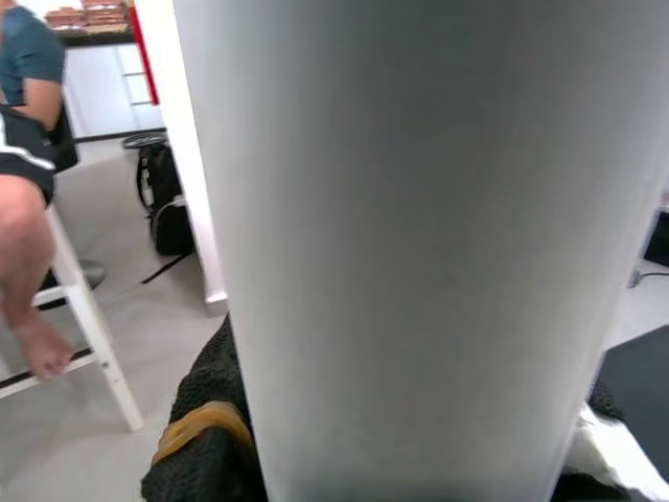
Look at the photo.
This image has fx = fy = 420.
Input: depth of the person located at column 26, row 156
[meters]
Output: 0.837 m.
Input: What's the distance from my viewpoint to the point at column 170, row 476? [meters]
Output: 0.061 m.
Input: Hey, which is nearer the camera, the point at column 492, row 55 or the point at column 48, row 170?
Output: The point at column 492, row 55.
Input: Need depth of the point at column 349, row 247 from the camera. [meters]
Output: 0.051 m.
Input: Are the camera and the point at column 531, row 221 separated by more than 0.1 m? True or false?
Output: False.
